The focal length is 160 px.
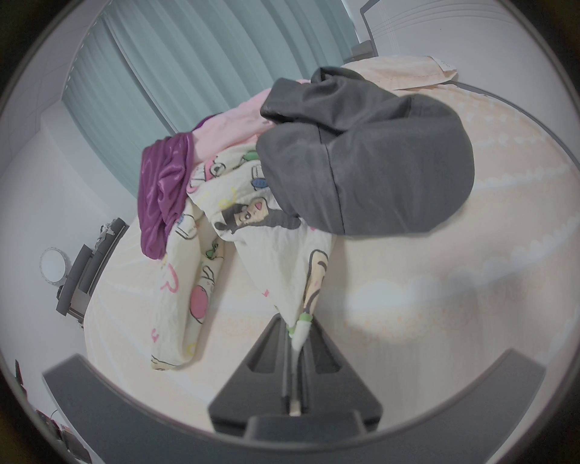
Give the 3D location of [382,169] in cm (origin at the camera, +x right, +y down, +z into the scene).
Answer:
(5.2, -3.5, 7.6)

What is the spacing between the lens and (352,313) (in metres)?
0.083

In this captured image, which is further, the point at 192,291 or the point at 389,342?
the point at 192,291

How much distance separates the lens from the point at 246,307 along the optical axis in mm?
114

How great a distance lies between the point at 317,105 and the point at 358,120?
3.7cm

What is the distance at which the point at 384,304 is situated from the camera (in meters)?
0.079

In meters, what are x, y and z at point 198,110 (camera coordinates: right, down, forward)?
(-0.773, -1.035, 1.001)

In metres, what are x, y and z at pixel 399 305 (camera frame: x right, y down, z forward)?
(0.064, 0.042, 0.074)

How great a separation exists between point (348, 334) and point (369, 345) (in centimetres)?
1.4

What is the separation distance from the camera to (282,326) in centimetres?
7.3

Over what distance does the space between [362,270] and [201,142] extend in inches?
8.48

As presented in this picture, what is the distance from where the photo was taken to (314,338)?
65mm

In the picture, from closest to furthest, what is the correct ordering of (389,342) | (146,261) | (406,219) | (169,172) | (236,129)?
1. (389,342)
2. (406,219)
3. (169,172)
4. (236,129)
5. (146,261)

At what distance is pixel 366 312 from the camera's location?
81 millimetres

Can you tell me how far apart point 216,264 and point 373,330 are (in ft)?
0.453

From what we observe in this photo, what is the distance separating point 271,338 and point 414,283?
87 mm

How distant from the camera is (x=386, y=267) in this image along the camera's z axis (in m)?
0.089

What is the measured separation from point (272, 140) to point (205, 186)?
0.073 meters

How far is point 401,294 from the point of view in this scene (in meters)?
0.076

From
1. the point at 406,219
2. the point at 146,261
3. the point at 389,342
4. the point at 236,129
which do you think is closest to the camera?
the point at 389,342

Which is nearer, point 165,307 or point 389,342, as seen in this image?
point 389,342

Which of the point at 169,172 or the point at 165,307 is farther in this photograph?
the point at 169,172

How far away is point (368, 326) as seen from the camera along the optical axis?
2.98 inches
